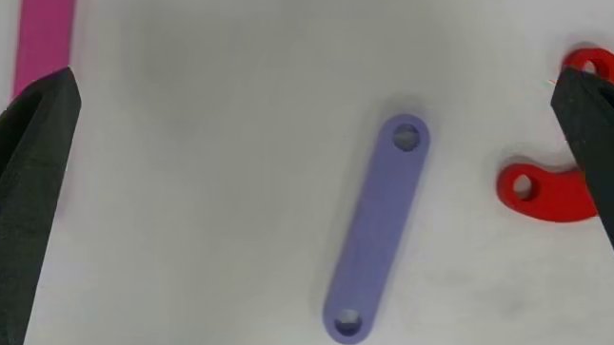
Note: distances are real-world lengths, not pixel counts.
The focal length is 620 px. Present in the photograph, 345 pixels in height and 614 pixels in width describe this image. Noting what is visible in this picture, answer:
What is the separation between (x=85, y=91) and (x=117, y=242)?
0.192ft

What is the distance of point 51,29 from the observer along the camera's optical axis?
0.720 feet

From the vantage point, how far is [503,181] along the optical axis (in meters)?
0.238

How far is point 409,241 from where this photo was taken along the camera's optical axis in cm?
24.0

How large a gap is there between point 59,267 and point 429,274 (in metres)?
0.141

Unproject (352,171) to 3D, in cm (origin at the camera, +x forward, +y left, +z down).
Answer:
(23.6, -1.7, -0.1)

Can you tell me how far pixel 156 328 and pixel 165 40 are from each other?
109 millimetres

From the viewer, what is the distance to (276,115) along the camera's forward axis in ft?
0.763

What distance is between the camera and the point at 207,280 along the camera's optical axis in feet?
0.774

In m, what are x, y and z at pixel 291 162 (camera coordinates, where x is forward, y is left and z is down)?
(0.235, 0.006, -0.004)

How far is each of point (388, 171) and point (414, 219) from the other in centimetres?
2.3

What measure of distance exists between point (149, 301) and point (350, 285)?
0.249ft

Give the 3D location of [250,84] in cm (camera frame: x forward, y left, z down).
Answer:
(23.1, 2.1, -3.4)

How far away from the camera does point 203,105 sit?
0.756 ft

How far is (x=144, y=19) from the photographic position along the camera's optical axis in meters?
0.226

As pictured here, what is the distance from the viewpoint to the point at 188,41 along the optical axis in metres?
0.228

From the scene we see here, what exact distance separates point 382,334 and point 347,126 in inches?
3.15

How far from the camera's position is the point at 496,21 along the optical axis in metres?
0.236
